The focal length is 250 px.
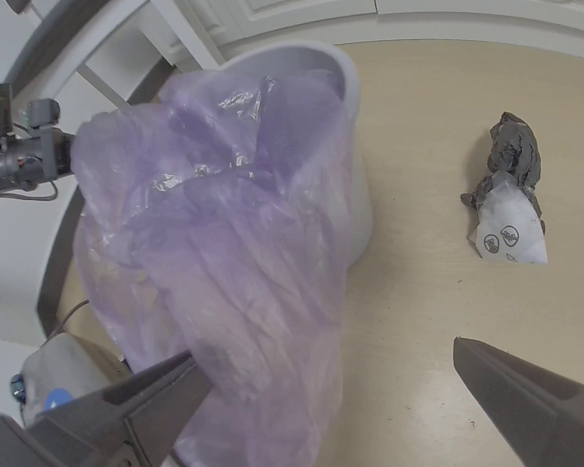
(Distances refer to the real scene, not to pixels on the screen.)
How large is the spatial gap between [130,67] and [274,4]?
76.0 centimetres

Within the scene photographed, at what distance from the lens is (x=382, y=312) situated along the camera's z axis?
309 millimetres

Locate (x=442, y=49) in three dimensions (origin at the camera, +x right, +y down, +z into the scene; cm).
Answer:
(34.0, -43.8, 42.4)

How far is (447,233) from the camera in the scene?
0.303 m

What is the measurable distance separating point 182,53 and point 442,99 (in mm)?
883

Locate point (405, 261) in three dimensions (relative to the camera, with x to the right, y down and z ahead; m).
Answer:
(0.156, 0.041, 0.318)

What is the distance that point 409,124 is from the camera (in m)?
0.390

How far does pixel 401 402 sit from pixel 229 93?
396 mm

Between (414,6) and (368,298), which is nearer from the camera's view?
(368,298)

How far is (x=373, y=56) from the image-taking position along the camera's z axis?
50.2cm

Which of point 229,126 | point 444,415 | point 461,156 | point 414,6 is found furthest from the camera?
point 414,6

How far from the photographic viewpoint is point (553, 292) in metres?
0.208

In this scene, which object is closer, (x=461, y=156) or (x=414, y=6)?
(x=461, y=156)

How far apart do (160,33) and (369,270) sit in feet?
3.314

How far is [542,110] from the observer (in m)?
0.278

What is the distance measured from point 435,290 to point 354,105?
0.262 meters

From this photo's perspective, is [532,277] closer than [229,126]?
No

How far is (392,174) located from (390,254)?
135 mm

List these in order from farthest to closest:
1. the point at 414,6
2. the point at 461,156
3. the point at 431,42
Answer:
the point at 431,42, the point at 414,6, the point at 461,156

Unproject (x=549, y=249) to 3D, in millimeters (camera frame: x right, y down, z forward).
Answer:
(348, 27, 226)

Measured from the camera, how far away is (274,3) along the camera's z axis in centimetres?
49.7

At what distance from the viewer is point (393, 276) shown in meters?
0.319

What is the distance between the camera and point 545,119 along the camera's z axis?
27.2 cm
